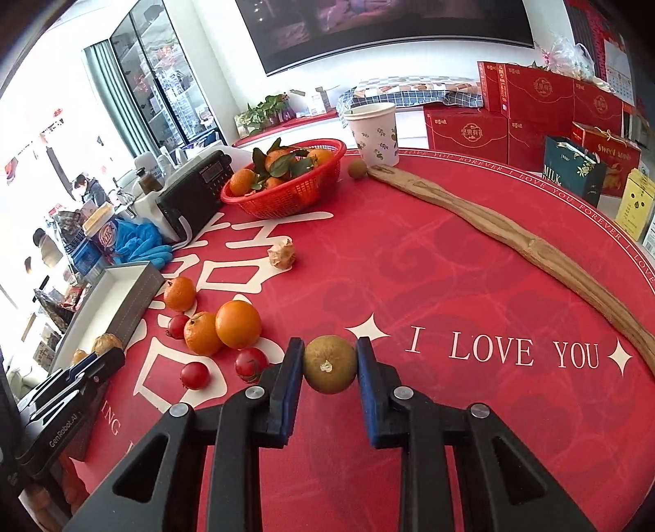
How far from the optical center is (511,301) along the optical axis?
0.454 feet

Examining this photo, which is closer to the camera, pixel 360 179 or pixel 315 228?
pixel 315 228

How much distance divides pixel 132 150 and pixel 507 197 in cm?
279.9

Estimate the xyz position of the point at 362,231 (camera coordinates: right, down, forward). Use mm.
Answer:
(30, -46, 232)

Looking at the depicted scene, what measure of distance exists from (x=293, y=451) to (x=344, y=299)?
110 millimetres

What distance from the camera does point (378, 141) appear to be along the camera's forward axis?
11.12 inches

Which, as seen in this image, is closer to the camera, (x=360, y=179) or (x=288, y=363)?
(x=288, y=363)

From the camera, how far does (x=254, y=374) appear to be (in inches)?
5.66

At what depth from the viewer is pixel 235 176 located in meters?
0.294

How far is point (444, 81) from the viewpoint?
3.261 ft

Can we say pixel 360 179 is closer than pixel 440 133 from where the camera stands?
Yes

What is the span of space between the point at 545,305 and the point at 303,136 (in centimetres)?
171.5

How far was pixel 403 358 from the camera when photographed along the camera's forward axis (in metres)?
0.140

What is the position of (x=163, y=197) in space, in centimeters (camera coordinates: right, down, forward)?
(-23.7, -11.7, 28.9)

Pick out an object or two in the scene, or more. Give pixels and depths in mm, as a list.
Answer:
- round brown-green fruit (330,364): 98 mm
- paper cup (373,133): 275 mm
- long wooden stick (512,242): 161 mm

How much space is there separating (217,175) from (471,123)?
1.149 metres

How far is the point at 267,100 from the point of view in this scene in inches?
60.31

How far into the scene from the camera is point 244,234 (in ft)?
0.974
